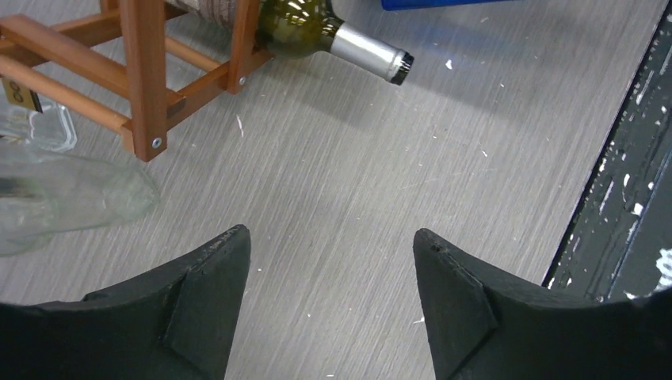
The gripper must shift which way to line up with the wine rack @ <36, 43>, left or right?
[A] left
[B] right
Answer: [A] left
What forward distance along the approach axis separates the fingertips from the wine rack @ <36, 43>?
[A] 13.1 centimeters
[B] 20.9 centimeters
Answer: [A] 13.1 centimeters
